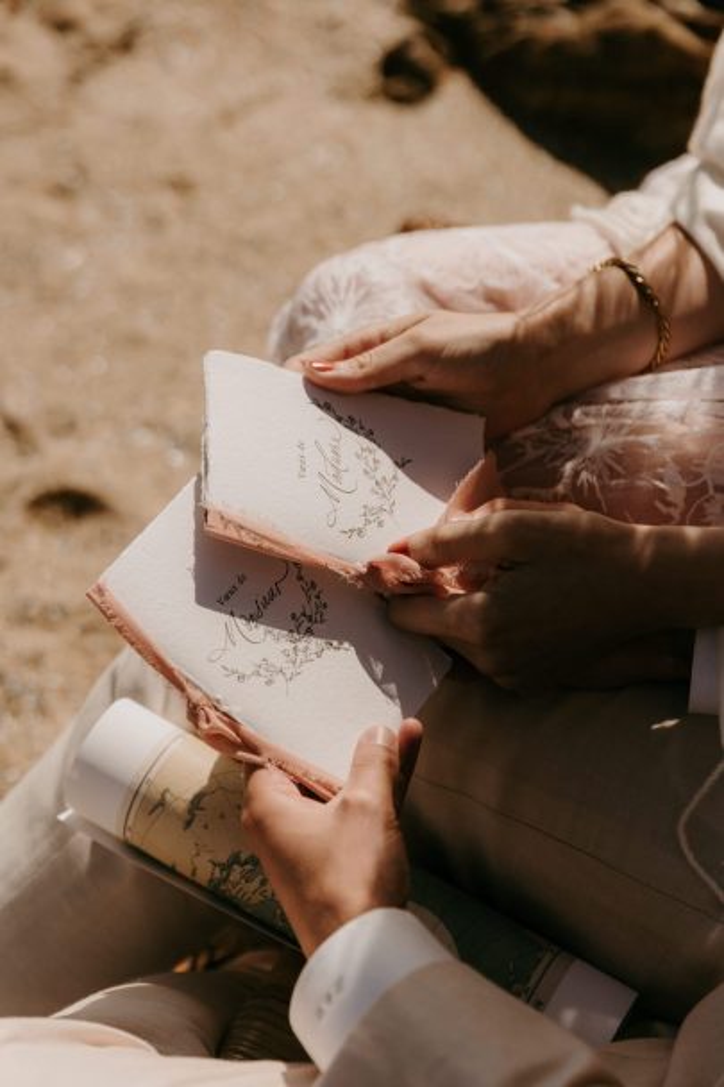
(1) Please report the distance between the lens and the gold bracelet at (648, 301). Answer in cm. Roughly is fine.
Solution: Its depth is about 90cm.
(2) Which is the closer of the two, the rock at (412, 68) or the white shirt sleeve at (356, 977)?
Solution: The white shirt sleeve is closer to the camera.
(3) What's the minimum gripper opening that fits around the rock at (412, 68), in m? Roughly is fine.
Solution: Roughly 0.06m.
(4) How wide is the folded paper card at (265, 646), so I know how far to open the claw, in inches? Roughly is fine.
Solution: I'd put it at 4in.
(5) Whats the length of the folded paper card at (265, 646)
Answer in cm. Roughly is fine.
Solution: It measures roughly 16cm.
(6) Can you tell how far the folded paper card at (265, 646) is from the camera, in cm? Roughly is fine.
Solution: Close to 78cm.
